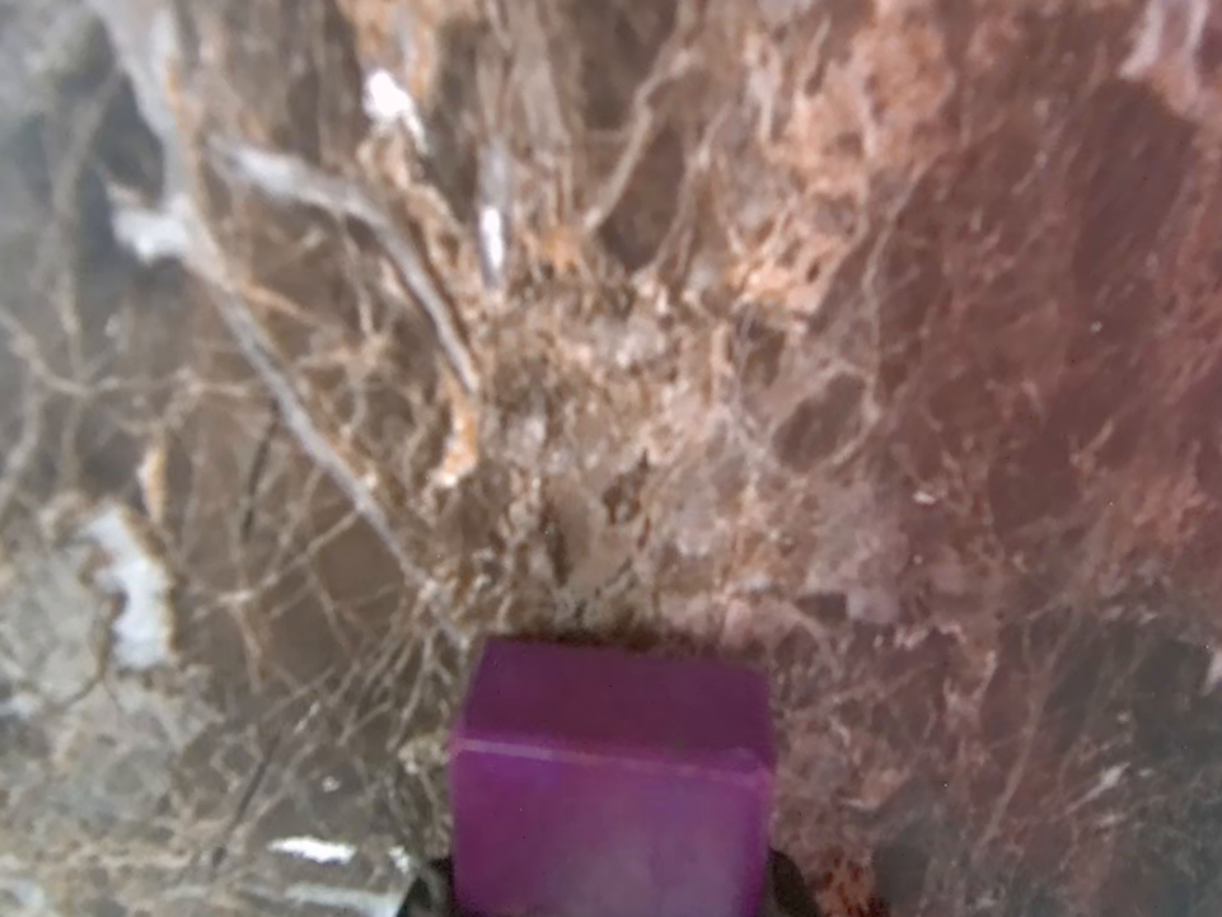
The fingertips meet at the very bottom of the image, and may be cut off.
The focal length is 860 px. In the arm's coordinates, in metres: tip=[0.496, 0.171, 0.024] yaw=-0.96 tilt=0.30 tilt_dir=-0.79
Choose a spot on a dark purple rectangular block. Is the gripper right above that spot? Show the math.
Dark purple rectangular block: pixel (609, 771)
Spot straight below the gripper: (597, 894)
Offset right in the picture ≈ -0.002 m
Offset up in the picture ≈ 0.027 m
Picture right, in the arm's axes = (cos(yaw), sin(yaw)) = (cos(-0.96), sin(-0.96)) = (0.574, -0.819)
Picture up, in the arm's axes = (-sin(yaw), cos(yaw)) = (0.819, 0.574)
Move = offset right × picture right + offset up × picture up = -0.002 × (0.574, -0.819) + 0.027 × (0.819, 0.574) = (0.021, 0.017) m
New position = tip + move = (0.496, 0.171) + (0.021, 0.017) = (0.517, 0.188) m
Length of the move = √(0.021² + 0.017²) = 0.027 m
Lined up (within 0.02 m)? 0.027 ≥ 0.02, so no
